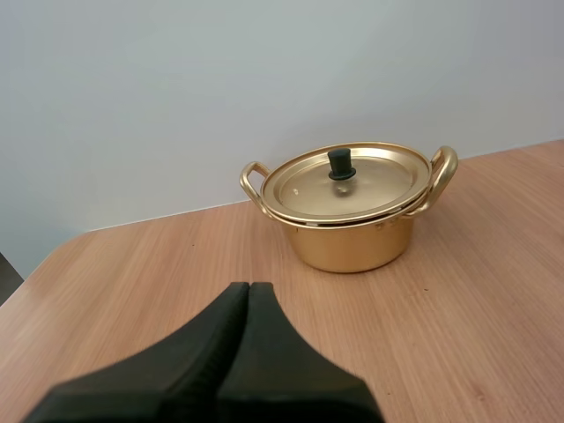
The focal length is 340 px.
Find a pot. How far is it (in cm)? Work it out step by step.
Location: (345, 202)
Edges: (344, 144), (366, 269)
Apparent size = sqrt((366 - 344)**2 + (269 - 144)**2) = 127 px
Actual size ~ 12.2 cm
Depth = focal length * actual size / apparent size = 340 * 12.2 / 127 = 32.7 cm
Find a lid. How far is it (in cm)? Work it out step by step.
Location: (359, 181)
Edges: (262, 195), (430, 171)
Apparent size = sqrt((430 - 262)**2 + (195 - 171)**2) = 170 px
Actual size ~ 16.1 cm
Depth = focal length * actual size / apparent size = 340 * 16.1 / 170 = 32.2 cm
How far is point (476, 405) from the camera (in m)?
0.208
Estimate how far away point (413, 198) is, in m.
0.288
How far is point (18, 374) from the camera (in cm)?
30.0
